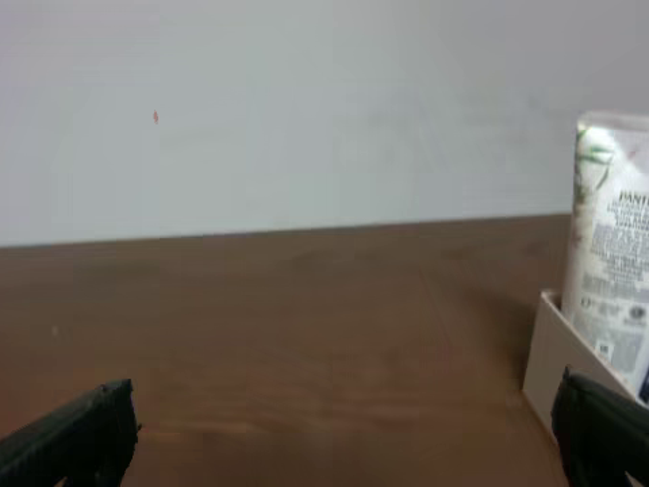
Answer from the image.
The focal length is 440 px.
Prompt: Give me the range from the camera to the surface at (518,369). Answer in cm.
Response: 35.4

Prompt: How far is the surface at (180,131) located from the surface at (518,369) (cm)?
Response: 47.0

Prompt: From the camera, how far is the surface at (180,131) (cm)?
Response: 56.3

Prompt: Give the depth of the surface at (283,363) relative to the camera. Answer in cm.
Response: 37.9

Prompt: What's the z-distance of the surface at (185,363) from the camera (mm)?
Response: 386

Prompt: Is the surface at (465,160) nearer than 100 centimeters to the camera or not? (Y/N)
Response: Y

